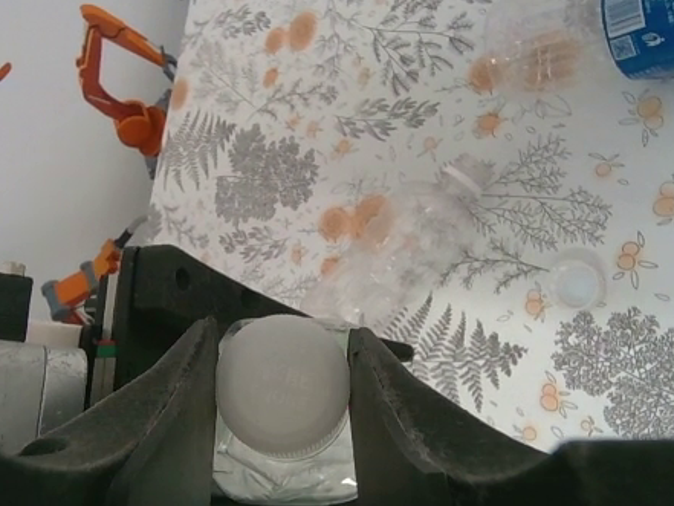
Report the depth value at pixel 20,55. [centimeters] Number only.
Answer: 67.2
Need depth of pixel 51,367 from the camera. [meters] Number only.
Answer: 0.125
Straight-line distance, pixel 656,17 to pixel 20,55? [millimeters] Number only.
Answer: 647
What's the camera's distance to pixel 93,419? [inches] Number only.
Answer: 3.3
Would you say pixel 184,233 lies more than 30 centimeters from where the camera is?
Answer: yes
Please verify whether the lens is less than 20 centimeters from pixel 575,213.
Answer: no
